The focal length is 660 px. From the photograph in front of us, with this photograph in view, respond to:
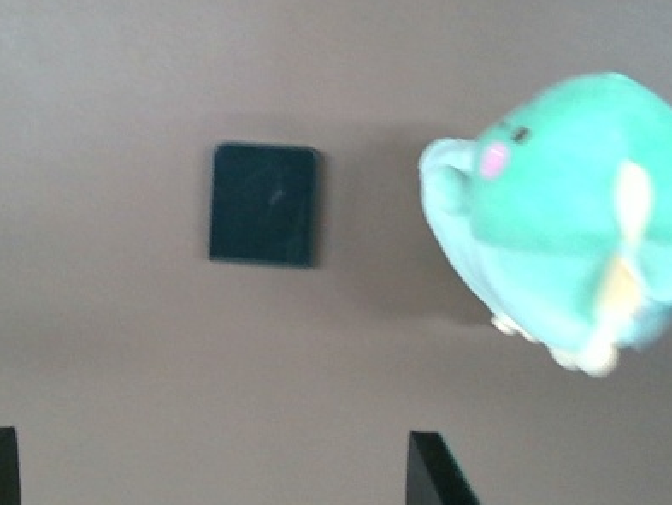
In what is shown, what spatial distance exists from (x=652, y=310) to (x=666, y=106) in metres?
0.087

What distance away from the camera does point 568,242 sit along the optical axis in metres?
0.287

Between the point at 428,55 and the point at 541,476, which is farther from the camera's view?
the point at 541,476

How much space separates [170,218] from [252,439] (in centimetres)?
17.5

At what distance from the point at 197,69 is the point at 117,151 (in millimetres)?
82

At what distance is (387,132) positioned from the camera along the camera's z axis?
0.450 meters

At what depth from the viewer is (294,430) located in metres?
0.494

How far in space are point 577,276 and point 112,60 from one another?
331mm

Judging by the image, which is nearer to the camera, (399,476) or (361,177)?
(361,177)

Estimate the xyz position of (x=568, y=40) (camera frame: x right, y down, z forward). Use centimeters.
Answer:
(15.0, -13.8, 43.7)

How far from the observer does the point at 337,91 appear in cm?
44.5

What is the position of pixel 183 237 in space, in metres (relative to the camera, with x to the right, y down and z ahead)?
(-0.109, -0.011, 0.467)

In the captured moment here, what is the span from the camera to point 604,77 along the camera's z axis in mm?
299

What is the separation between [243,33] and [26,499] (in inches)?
15.58

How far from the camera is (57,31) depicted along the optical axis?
1.438ft

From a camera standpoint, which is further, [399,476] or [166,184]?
[399,476]

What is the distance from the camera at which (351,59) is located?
0.441 m

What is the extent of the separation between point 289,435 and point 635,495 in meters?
0.245

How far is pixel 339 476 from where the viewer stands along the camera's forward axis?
1.643ft

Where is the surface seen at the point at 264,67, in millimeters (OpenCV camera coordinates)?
(-49, -126, 443)

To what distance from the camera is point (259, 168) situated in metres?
0.453
